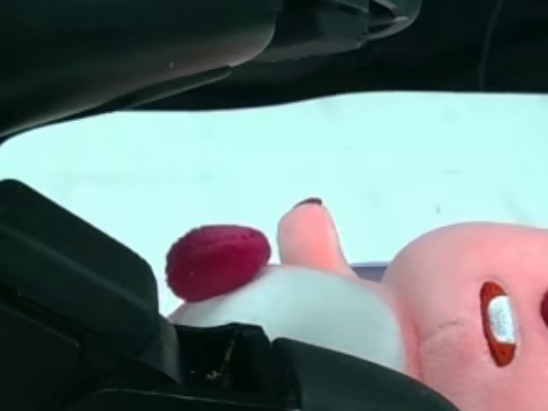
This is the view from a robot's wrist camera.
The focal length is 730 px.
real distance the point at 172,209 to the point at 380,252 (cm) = 12.0
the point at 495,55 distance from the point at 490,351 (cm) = 67.9
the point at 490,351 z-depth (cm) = 20.7
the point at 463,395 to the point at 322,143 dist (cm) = 30.1
